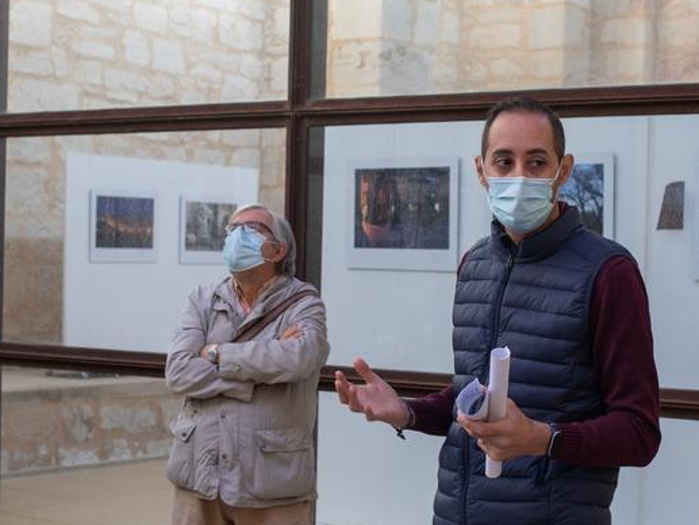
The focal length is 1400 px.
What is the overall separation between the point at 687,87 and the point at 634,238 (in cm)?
60

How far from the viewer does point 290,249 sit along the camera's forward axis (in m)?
4.84

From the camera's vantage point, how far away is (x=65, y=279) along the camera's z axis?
6.94 meters

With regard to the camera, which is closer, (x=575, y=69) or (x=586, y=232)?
(x=586, y=232)

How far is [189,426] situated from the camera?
186 inches

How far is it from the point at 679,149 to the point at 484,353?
223 cm

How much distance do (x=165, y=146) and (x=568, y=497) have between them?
3.97 metres

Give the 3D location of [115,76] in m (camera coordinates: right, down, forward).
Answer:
(-1.12, -0.90, 6.82)

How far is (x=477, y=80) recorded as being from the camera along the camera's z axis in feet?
18.6

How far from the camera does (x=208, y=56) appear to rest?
21.4 ft

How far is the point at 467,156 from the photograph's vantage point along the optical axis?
18.7 feet

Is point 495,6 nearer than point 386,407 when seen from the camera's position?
No

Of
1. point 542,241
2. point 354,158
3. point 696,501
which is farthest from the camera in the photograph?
point 354,158

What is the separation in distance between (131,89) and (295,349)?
2.61m

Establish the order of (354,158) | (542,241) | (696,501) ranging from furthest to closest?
1. (354,158)
2. (696,501)
3. (542,241)

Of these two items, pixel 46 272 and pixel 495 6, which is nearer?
pixel 495 6

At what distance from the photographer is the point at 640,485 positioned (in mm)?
5253

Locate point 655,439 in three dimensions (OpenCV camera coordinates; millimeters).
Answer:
(666, 384, 3003)

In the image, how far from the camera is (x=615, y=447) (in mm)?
2939

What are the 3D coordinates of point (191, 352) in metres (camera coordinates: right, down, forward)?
(-0.53, 0.30, 4.70)

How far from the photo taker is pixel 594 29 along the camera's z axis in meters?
5.34

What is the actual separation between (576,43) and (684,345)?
4.07 feet

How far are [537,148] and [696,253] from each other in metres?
1.99
